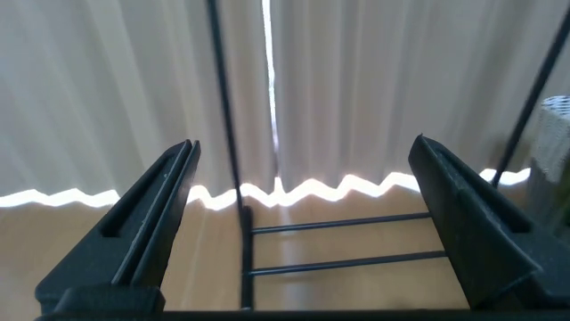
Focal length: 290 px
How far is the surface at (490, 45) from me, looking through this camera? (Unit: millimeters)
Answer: It's 796mm away.
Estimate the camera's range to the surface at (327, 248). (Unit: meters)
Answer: Around 0.878m.
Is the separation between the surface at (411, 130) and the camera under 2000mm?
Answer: Yes
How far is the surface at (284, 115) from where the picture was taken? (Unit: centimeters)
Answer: 89.6cm.
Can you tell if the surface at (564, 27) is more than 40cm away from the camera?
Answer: Yes
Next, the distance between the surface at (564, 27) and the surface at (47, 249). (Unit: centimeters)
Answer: Roughly 150.2cm.
